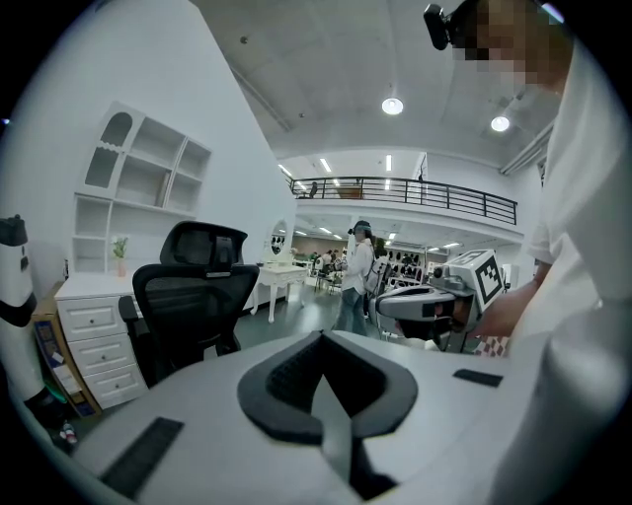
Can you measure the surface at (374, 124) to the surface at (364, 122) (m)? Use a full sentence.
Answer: The actual distance between the surface at (374, 124) and the surface at (364, 122) is close to 0.34 m.
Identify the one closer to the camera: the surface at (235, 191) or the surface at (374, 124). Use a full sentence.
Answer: For the surface at (235, 191) versus the surface at (374, 124), closer to the camera is the surface at (235, 191).
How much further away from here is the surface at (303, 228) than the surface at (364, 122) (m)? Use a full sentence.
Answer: The distance from the camera to the surface at (303, 228) minus the distance to the surface at (364, 122) comes out to 2.74 m.
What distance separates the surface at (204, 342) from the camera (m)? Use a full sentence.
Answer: Seen from the camera, the surface at (204, 342) lies at a depth of 0.47 m.
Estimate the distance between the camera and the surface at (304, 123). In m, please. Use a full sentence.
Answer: Judging by eye, the surface at (304, 123) is 4.68 m from the camera.
